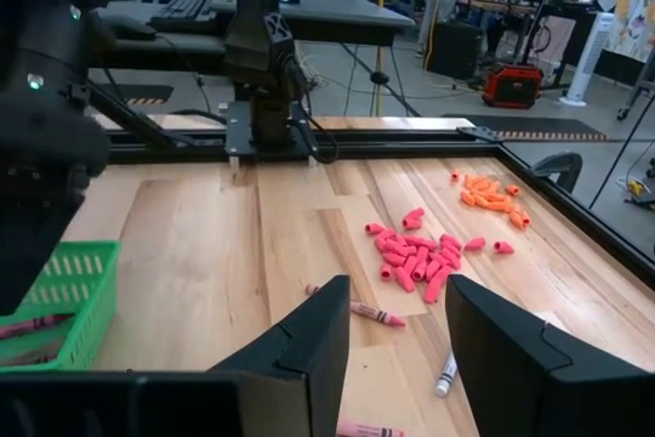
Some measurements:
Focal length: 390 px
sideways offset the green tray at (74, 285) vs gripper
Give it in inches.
9.2 in to the left
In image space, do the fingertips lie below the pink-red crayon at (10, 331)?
no
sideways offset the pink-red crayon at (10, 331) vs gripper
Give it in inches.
10.4 in to the left
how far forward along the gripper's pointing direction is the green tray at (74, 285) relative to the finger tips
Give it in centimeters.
about 16.3 cm
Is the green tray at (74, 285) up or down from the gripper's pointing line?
down
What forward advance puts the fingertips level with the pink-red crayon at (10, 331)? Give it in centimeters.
about 13.6 cm
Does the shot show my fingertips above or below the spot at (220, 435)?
above
